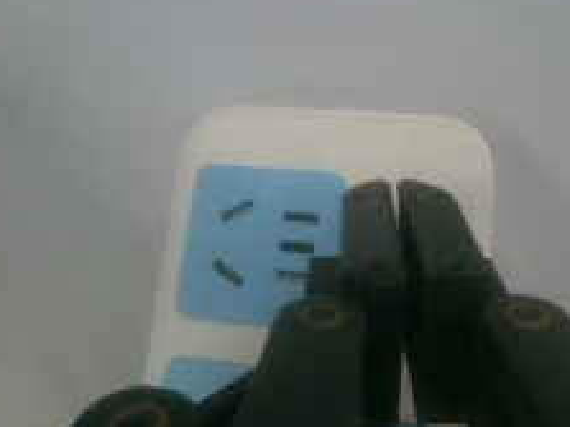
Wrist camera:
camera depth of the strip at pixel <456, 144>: 0.12 m.
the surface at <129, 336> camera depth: 0.16 m.
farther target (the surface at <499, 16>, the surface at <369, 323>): The surface at <499, 16>.
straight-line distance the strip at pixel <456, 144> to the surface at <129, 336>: 0.10 m.
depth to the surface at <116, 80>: 0.17 m.
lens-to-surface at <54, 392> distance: 0.16 m.
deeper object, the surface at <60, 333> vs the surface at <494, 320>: The surface at <60, 333>.
